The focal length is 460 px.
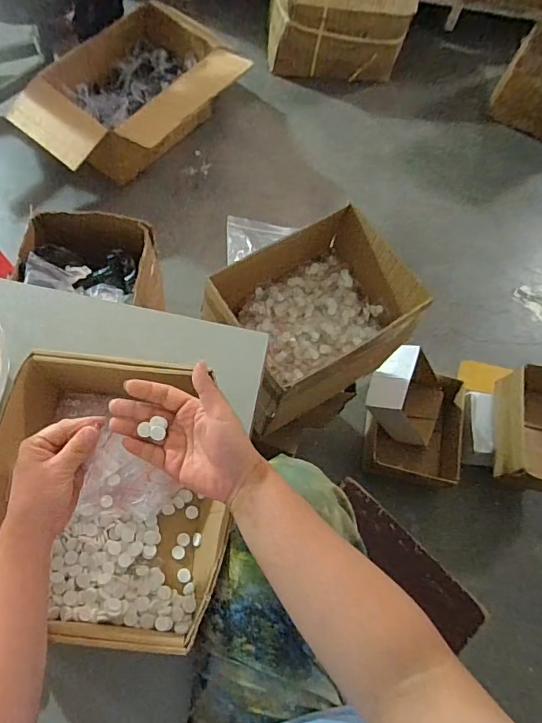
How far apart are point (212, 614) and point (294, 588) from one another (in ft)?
0.37

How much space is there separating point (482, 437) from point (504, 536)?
312 mm

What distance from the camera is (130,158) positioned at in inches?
73.90

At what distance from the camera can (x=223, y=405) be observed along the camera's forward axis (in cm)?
40.5

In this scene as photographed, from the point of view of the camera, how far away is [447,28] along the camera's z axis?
2.41m

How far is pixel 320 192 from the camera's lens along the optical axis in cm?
194.9

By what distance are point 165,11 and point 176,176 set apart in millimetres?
586

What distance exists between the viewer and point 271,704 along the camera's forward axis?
1.316 feet

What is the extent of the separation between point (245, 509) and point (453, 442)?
4.148 ft

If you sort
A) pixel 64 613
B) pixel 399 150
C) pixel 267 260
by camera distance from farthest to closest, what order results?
1. pixel 399 150
2. pixel 267 260
3. pixel 64 613

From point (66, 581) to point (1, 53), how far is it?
2462 millimetres

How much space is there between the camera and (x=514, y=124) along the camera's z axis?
2.29 m

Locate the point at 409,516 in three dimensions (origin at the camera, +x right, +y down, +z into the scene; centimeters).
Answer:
(41.6, 48.7, 142.3)

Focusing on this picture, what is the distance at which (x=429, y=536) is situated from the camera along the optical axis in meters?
1.44

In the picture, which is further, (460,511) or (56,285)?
(460,511)

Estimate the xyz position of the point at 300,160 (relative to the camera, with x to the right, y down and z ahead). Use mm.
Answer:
(102, -806, 2087)

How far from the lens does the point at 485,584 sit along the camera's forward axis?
1.51 metres

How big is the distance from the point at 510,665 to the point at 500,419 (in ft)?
2.43

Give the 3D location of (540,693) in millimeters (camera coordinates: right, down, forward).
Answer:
(788, 990, 1347)

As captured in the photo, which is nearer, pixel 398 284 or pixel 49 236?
pixel 398 284

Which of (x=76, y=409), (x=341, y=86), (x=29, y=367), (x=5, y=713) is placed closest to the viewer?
(x=5, y=713)

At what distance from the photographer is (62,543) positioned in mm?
463
